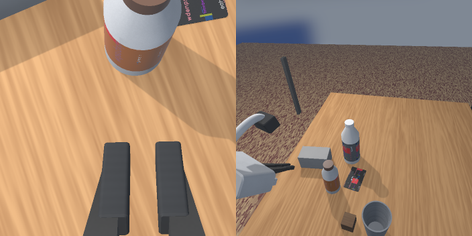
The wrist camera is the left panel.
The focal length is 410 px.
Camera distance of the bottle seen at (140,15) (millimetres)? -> 234 millimetres.
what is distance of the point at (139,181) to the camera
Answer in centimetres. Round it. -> Looks like 33 centimetres.
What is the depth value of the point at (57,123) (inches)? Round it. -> Somewhere near 13 inches.
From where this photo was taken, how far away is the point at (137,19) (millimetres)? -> It's 237 millimetres away.
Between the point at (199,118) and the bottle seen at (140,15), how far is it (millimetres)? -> Close to 128 millimetres.
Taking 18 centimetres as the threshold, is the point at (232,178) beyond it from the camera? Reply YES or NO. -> YES
